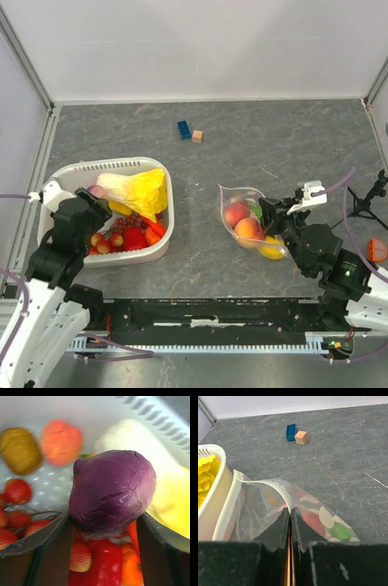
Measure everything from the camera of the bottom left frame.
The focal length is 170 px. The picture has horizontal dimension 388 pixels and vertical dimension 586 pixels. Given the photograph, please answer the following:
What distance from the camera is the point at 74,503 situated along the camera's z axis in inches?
4.69

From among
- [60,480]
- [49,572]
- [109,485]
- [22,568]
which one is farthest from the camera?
[60,480]

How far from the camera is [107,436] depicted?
0.19m

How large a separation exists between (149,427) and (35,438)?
0.16 m

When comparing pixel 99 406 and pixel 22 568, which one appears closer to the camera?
pixel 22 568

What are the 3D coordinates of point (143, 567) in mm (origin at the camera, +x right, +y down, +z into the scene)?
(34, 52, 114)

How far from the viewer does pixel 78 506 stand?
116mm

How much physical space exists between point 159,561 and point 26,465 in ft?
0.70

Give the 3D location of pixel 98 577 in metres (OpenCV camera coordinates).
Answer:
(0.005, 0.111, 0.219)

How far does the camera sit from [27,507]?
0.842ft

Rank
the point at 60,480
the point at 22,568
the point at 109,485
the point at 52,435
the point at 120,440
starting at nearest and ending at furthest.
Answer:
the point at 22,568 < the point at 109,485 < the point at 120,440 < the point at 52,435 < the point at 60,480

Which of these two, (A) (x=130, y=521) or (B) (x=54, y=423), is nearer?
(A) (x=130, y=521)

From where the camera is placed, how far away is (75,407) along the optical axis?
25.2cm

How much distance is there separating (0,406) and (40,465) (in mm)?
87

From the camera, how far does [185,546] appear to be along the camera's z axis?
6.8 centimetres

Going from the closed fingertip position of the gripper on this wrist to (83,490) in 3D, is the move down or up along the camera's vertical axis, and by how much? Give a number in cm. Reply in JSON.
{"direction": "up", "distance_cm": 1.9}

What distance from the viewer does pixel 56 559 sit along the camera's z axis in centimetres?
9.3

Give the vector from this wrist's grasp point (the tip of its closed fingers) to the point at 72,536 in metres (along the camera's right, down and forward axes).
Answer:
(-0.027, 0.017, -0.014)

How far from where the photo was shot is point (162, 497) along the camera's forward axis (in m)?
0.19

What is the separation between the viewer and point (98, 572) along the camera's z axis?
8.69 inches

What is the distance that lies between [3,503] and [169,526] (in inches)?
8.21

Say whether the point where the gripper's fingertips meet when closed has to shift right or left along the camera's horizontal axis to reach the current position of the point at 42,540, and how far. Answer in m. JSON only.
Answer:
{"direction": "left", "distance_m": 0.034}

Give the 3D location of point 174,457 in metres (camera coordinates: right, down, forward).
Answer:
(0.118, -0.049, 0.245)

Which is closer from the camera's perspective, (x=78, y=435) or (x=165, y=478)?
(x=165, y=478)

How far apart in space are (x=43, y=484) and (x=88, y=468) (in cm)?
18.4

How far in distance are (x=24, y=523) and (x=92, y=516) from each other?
0.484ft

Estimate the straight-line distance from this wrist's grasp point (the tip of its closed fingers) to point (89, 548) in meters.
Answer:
0.11
